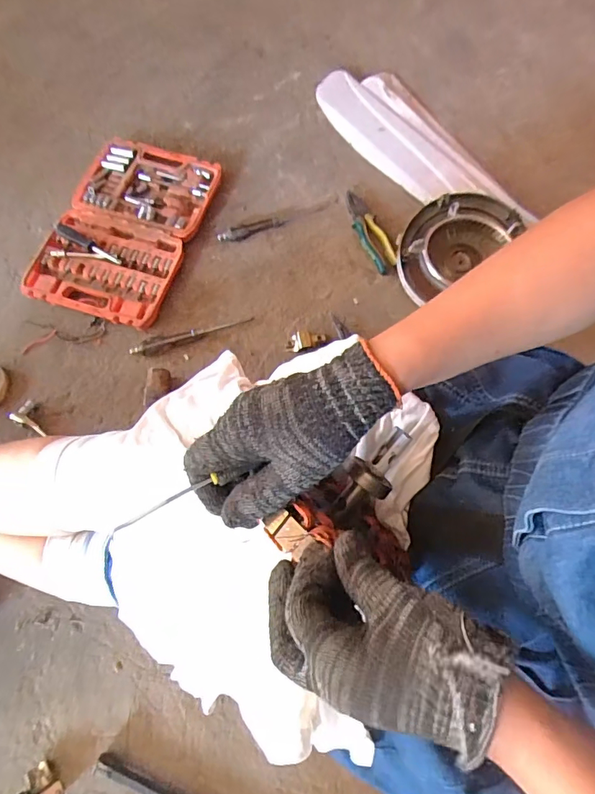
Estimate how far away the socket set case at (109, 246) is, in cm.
85.9
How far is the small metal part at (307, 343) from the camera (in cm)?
81.1
